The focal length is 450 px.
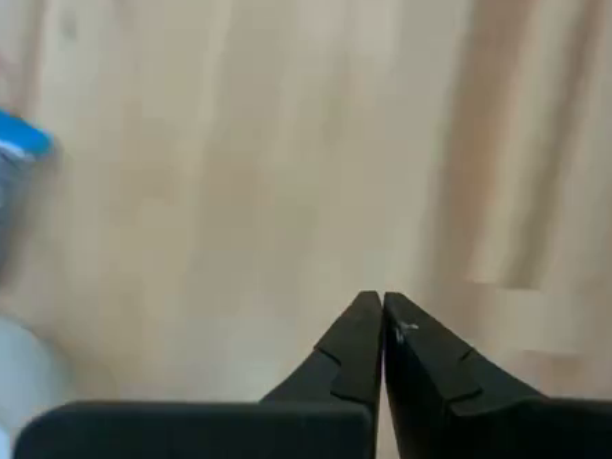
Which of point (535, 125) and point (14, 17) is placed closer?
point (14, 17)

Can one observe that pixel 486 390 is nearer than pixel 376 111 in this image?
Yes

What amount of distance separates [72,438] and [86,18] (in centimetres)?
26.1

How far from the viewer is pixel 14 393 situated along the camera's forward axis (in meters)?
0.20

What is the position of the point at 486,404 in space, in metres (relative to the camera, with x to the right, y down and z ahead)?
(0.023, 0.022, 0.055)

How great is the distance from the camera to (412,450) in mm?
77

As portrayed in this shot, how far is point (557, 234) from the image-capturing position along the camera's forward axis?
28.1cm

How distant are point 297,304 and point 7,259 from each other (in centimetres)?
15.8

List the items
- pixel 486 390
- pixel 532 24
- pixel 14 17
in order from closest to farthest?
1. pixel 486 390
2. pixel 14 17
3. pixel 532 24

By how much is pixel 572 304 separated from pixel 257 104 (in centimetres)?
24.2

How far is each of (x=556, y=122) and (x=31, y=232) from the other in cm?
31.5

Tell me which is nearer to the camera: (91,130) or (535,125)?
(91,130)

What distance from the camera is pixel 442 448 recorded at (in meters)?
0.06

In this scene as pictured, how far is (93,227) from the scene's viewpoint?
0.834ft

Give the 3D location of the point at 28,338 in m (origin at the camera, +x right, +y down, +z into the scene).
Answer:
(-0.147, 0.058, 0.249)

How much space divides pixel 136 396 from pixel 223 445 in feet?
0.86

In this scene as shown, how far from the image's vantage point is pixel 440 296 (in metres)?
0.28

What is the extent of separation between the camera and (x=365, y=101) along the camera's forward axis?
26.1cm

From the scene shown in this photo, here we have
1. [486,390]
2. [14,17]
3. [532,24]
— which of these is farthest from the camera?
[532,24]

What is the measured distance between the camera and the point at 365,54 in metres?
0.26

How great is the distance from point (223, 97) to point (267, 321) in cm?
13.1

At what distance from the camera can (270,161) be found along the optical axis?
0.26 meters

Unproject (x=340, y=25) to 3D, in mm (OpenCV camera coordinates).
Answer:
(20, -116, 255)
